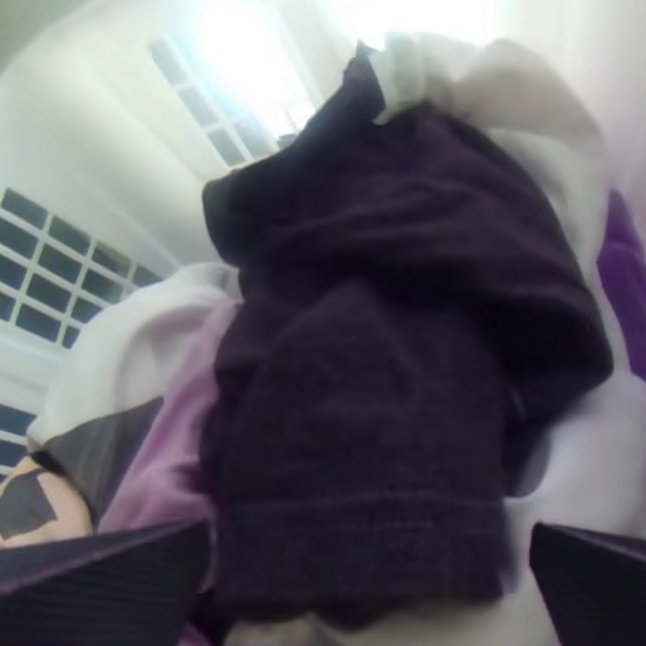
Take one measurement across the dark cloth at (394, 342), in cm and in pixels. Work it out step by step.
True size: about 11.5 cm
Opposite edges: (223, 340), (606, 345)
Size in pixels = sqrt((606 - 223)^2 + (345 - 340)^2) = 383 px
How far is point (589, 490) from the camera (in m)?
0.146
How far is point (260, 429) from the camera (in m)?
0.143
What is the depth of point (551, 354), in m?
0.153
